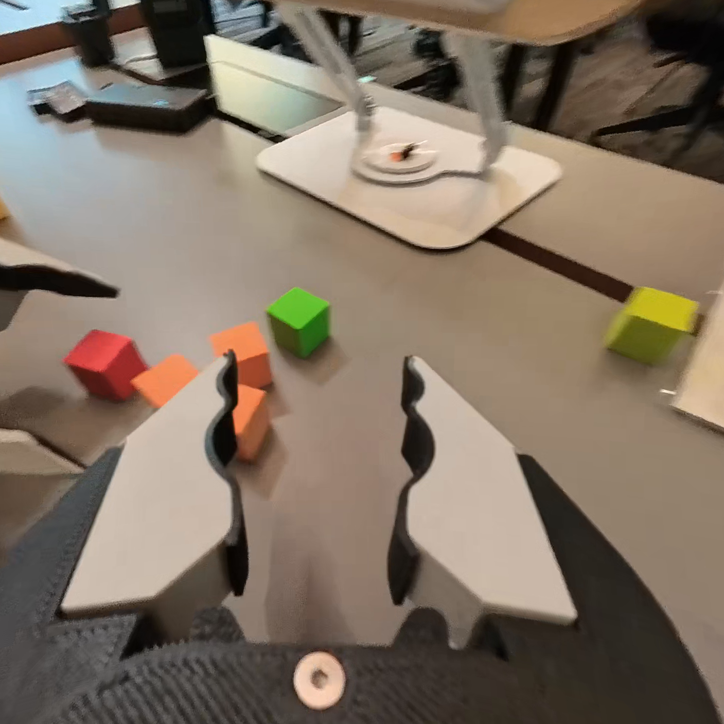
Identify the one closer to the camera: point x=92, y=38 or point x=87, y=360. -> Point x=87, y=360
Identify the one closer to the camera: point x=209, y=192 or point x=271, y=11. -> Point x=209, y=192
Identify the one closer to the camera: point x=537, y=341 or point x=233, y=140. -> Point x=537, y=341
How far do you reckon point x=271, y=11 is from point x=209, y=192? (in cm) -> 289.5 centimeters
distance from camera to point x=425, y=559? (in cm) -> 6.8 centimeters
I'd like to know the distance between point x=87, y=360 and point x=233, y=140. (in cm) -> 31.9 centimeters
